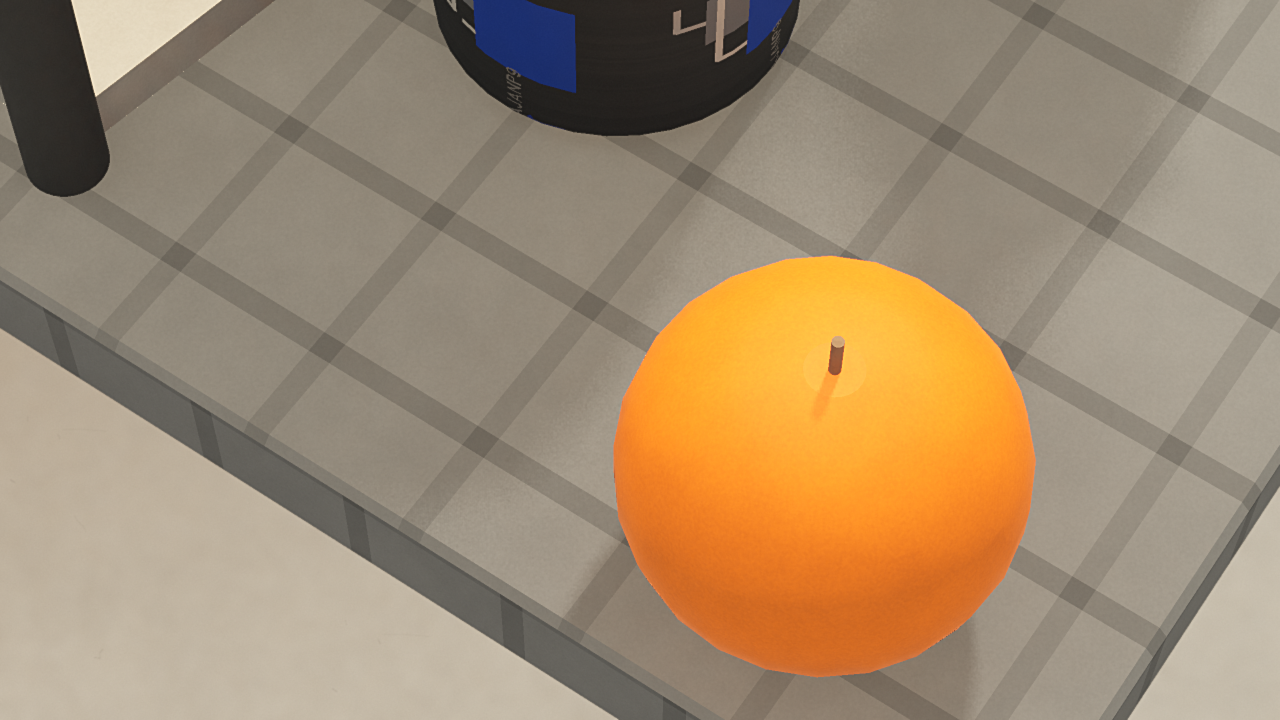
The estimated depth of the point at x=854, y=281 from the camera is 59.3 centimetres.
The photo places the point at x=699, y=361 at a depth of 58.5 centimetres.
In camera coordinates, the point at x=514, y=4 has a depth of 65.4 centimetres.
